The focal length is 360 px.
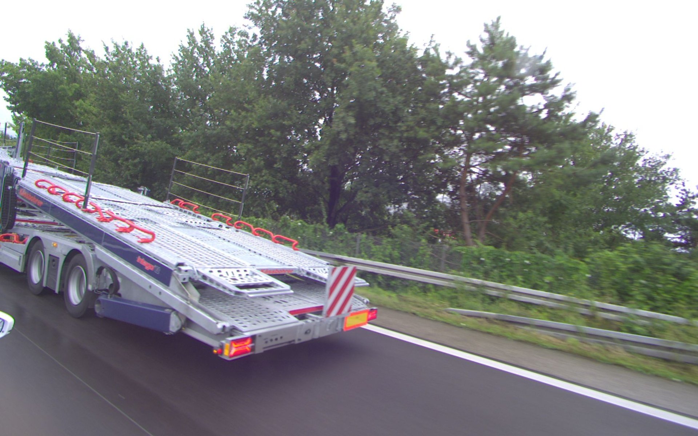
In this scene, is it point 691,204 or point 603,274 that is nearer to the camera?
point 603,274

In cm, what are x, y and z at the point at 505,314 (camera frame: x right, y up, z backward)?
(316, -170, -730)

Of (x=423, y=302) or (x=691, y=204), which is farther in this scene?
(x=691, y=204)

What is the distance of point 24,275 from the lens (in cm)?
532

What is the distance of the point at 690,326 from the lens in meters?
6.64

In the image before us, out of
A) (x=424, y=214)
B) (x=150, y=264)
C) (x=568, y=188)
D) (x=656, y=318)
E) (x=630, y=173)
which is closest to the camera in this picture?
(x=150, y=264)

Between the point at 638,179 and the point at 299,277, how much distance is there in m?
26.0

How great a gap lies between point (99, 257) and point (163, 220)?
1384 millimetres

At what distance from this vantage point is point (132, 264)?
12.1ft

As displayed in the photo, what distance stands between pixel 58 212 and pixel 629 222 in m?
26.8

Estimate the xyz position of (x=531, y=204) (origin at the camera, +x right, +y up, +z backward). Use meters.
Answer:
(5.84, 0.74, -11.59)

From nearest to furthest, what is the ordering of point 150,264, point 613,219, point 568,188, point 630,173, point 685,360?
point 150,264, point 685,360, point 568,188, point 630,173, point 613,219

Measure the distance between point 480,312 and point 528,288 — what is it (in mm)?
1897

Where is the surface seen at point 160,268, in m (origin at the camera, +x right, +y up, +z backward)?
(-1.82, -0.38, -3.45)

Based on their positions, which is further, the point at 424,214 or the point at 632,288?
the point at 424,214

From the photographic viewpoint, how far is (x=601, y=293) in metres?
8.02

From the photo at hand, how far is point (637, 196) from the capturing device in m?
20.3

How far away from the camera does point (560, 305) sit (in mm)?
7859

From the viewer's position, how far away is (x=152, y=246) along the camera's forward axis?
3.68m

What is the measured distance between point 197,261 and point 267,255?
1.51 meters

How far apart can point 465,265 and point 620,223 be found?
642 inches

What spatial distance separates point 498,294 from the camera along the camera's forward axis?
8562 millimetres

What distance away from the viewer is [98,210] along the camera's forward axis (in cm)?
480
